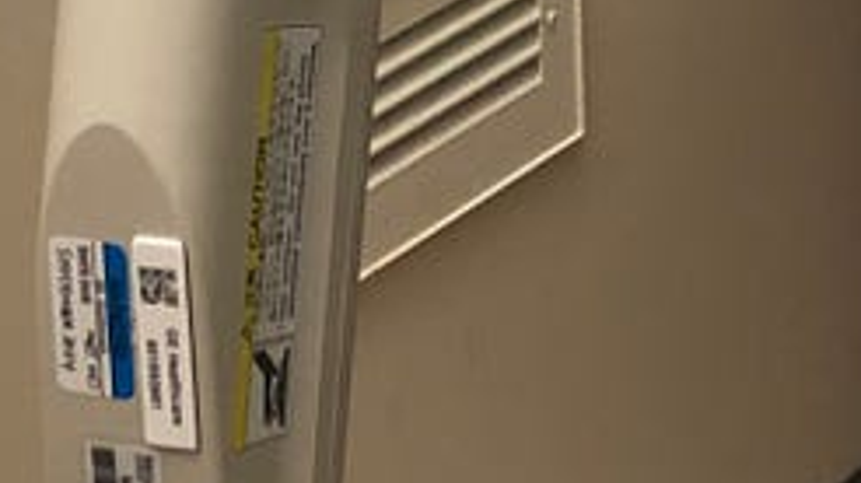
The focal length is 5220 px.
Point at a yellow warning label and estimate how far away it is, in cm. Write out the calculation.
Location: (274, 236)
Edges: (253, 446), (295, 26)
Apparent size = sqrt((295 - 253)^2 + (446 - 26)^2) = 422 px
Actual size ≈ 10.3 cm
Depth = focal length * actual size / apparent size = 5220 * 10.3 / 422 = 127.4 cm
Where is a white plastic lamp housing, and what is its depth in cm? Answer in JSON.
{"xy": [211, 243], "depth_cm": 125.7}
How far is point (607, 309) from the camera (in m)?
2.175
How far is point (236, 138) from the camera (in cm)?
126.0
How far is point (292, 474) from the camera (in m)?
1.310
